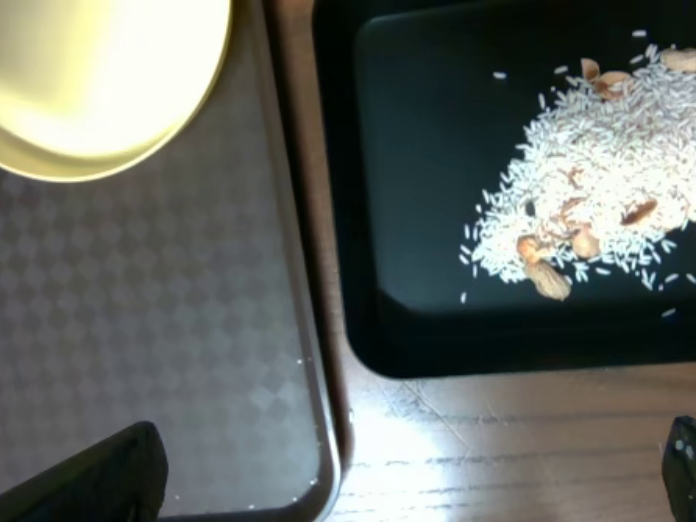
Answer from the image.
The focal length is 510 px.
- From fingertips to the black tray at 428,119, what's the distance? Round it.
- Roughly 20 centimetres.
